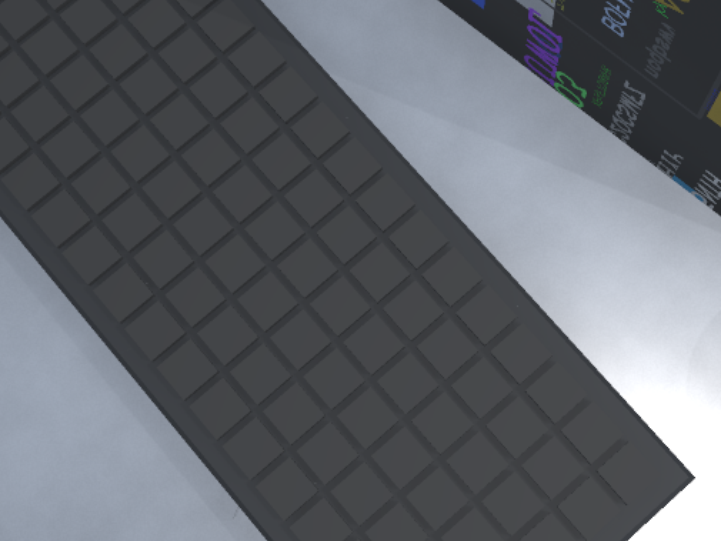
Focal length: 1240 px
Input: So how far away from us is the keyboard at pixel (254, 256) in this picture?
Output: 0.465 m
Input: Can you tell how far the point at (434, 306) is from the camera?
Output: 0.455 m
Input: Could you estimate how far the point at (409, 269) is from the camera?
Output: 0.462 m
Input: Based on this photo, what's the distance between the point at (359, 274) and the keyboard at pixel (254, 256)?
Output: 0.039 m
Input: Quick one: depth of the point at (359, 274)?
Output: 0.460 m
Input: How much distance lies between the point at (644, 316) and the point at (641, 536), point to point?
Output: 0.081 m
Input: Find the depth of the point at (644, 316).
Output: 0.464 m
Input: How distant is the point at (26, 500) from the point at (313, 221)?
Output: 0.148 m
